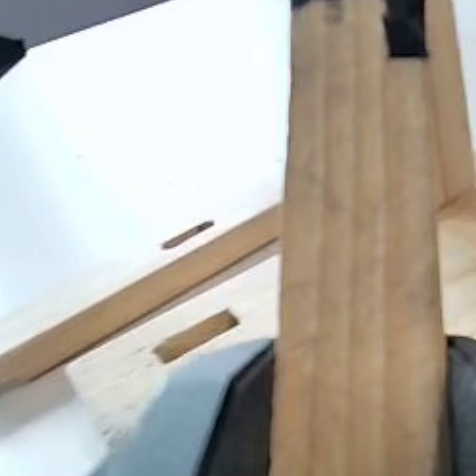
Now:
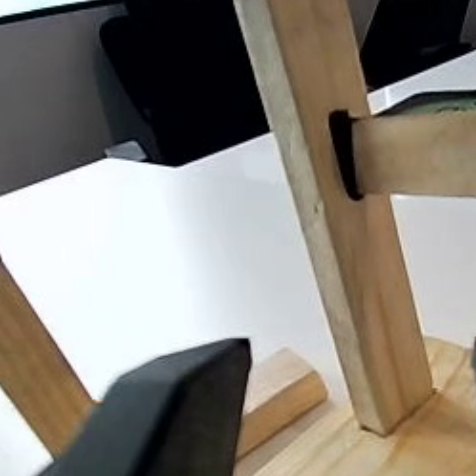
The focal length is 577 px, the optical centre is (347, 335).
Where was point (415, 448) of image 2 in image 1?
[451, 227]
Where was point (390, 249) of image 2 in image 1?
[446, 45]
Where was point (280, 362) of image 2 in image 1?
hidden
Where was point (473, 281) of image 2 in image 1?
out of view
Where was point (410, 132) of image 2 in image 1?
out of view
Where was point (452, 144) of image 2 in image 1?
out of view
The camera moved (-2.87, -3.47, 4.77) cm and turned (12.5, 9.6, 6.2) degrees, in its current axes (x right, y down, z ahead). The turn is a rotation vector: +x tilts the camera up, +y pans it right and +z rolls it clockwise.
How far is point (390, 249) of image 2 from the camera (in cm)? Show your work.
Match in image 1: (446, 45)
Lens distortion: small
Corrected for the turn = (446, 45) rotated by (-12.5, -9.6, -6.2) degrees = (322, 188)
Parallax in x = 322 − 390 = -68 px
Pixels from centre = 322 − 347 = -25 px
Depth = (focal length × move right − pixels from centre × move ahead) / parallax = (577 × (-2.87) − (-25) × 4.77) / (-68) = (-1655.99 − (-119.25)) / (-68) = -1536.74 / (-68) = 22.6 cm
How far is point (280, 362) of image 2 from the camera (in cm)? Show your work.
Match in image 1: hidden, so can't triangulate
Depth by eye ≈ 29.5 cm
